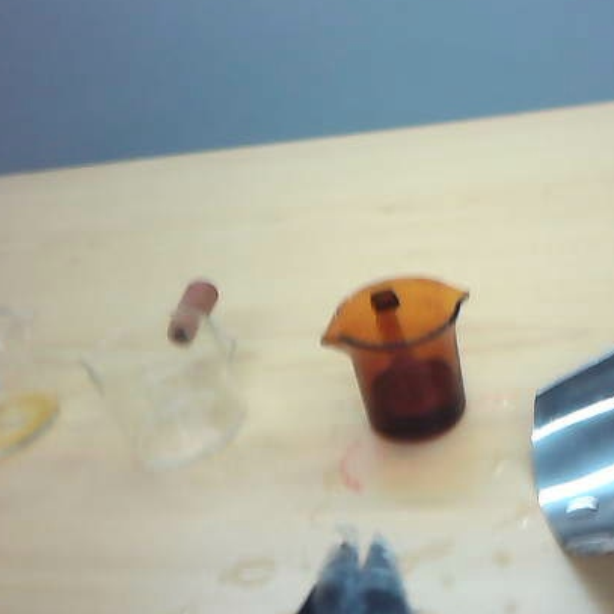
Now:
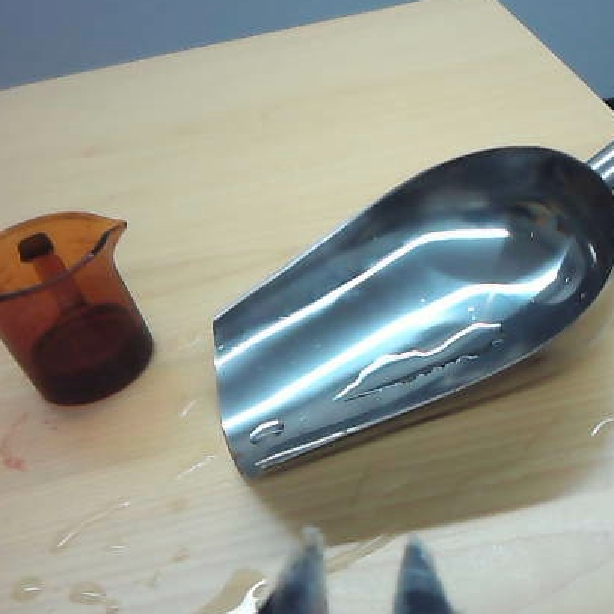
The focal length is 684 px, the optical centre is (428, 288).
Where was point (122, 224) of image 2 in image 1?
[465, 294]
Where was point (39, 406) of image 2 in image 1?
[369, 436]
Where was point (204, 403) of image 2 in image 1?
[516, 467]
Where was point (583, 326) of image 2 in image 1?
out of view
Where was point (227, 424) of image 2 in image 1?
[542, 496]
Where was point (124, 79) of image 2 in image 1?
[411, 143]
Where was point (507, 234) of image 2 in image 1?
out of view
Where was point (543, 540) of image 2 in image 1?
out of view
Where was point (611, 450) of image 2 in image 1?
out of view
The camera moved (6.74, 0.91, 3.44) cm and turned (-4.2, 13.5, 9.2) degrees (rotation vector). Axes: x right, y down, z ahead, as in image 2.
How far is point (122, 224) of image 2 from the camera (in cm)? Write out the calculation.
Match in image 1: (465, 294)
Lens distortion: small
With the camera's turn undone = (465, 294) rotated by (4.2, -13.5, -9.2) degrees = (299, 251)
Parallax in x = 299 - 122 = 177 px
Pixels from centre = 299 - 428 = -129 px
Depth = (focal length * move right - pixels from centre * move ahead) / parallax = (684 * 6.74 - (-129) * 3.44) / 177 = (4610.16 - (-443.76)) / 177 = 5053.92 / 177 = 28.6 cm
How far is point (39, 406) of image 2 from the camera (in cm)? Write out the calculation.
Match in image 1: (369, 436)
Lens distortion: small
With the camera's turn undone = (369, 436) rotated by (4.2, -13.5, -9.2) degrees = (225, 411)
Parallax in x = 225 - 39 = 186 px
Pixels from centre = 225 - 428 = -203 px
Depth = (focal length * move right - pixels from centre * move ahead) / parallax = (684 * 6.74 - (-203) * 3.44) / 186 = (4610.16 - (-698.32)) / 186 = 5308.48 / 186 = 28.5 cm
